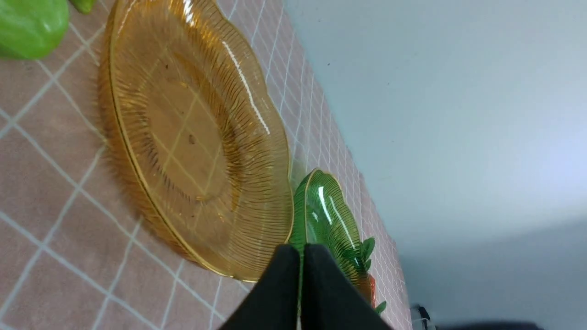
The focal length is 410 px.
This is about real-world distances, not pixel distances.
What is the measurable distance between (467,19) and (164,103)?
0.625 m

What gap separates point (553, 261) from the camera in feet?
4.028

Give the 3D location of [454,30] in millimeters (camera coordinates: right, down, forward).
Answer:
(292, -257, 766)

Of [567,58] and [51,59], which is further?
[567,58]

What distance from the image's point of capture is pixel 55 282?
218 mm

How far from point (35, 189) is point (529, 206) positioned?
3.723 feet

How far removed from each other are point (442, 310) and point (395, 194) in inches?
25.51

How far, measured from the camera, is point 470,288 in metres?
1.374

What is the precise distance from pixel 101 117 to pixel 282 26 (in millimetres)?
497

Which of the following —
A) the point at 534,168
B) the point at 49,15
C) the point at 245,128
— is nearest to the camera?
the point at 49,15

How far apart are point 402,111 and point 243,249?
629 millimetres

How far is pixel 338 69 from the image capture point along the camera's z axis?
2.771 ft

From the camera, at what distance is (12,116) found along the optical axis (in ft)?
0.704

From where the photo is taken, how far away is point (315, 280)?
96mm

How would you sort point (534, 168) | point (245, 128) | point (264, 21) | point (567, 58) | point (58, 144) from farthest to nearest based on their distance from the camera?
point (534, 168) > point (567, 58) > point (264, 21) > point (245, 128) > point (58, 144)

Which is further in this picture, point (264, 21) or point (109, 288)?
point (264, 21)

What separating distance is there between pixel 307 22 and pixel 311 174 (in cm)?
37.5

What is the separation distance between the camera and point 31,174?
8.59 inches

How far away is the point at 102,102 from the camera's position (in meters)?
0.274

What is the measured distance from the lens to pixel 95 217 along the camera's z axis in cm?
25.0

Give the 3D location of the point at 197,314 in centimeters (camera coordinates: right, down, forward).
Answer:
(-7.6, 11.1, 32.0)

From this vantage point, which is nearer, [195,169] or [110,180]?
[110,180]

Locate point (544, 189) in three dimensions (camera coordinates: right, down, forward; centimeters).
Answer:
(61.3, 4.9, 102.7)
